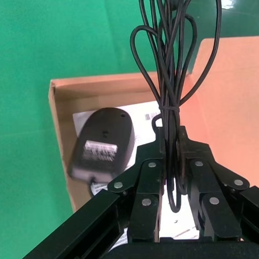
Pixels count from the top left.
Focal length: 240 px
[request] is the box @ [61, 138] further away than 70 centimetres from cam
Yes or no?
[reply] No
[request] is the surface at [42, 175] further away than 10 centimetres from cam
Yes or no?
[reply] Yes
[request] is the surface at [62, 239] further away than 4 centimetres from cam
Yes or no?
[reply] Yes
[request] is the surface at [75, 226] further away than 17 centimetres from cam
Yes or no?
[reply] No
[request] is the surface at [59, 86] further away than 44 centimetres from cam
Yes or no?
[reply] No
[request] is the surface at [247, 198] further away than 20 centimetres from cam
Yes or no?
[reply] No
